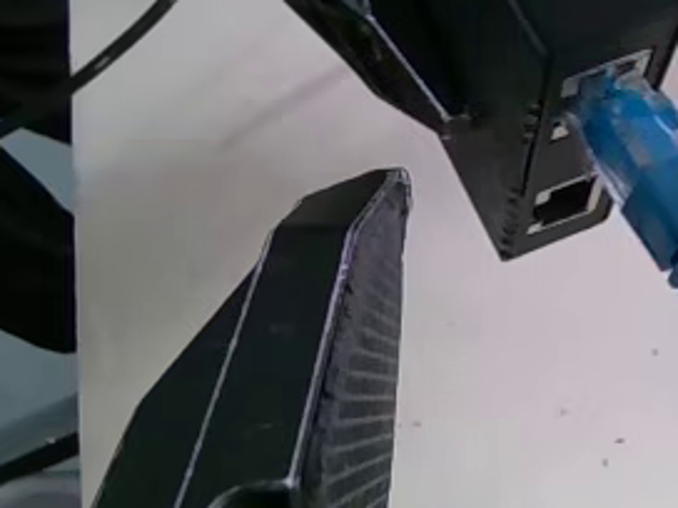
Is the surface at (x=200, y=120) or the surface at (x=512, y=123) the nearer one?
The surface at (x=512, y=123)
Of the surface at (x=365, y=18) and the surface at (x=83, y=190), which lies nearer to the camera?
The surface at (x=365, y=18)
I need to know which is nearer the camera, the surface at (x=85, y=163) or the surface at (x=584, y=43).
The surface at (x=584, y=43)
How far away does the surface at (x=335, y=207) sit from the point where this was shot? [inches] Write numbers in words.
Four inches
How far would I have to move to get from the surface at (x=85, y=163) to the surface at (x=584, y=43) in a straight line? [inches] Write numbers in words.
Ten inches
I want to know how far the surface at (x=365, y=18) is from the surface at (x=200, y=120). [inches] Write numbers in words.
Eight inches
